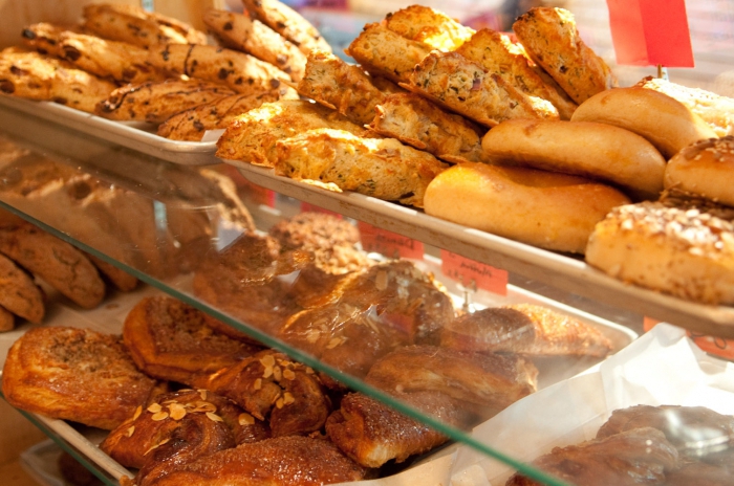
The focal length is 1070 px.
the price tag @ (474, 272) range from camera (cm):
73.0
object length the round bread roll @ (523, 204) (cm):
11.5
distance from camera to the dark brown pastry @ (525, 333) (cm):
68.5
